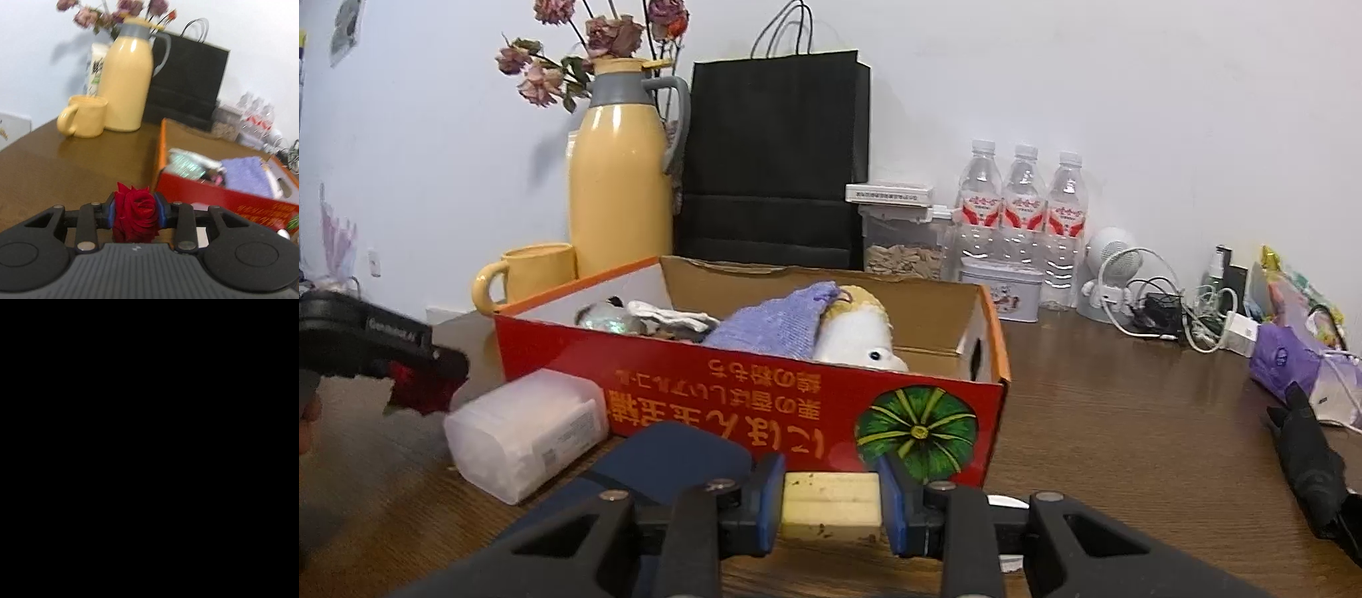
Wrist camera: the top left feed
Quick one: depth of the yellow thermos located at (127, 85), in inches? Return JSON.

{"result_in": 15.9}

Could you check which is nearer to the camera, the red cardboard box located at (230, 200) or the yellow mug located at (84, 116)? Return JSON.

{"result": "red cardboard box"}

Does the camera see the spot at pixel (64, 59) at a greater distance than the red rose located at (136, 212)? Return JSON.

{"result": true}

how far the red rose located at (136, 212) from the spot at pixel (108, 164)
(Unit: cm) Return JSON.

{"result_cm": 19.2}

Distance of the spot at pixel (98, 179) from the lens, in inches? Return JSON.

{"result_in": 10.2}

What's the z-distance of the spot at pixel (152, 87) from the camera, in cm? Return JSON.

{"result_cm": 54.2}

